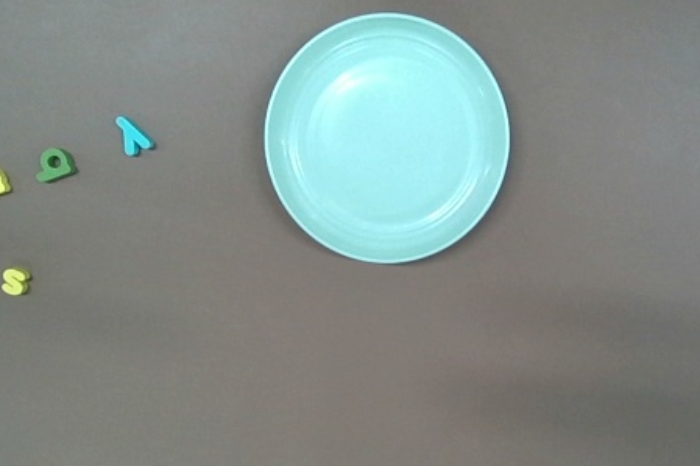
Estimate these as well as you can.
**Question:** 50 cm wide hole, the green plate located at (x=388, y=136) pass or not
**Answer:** Yes

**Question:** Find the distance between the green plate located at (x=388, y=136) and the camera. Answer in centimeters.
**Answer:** 50.7 cm

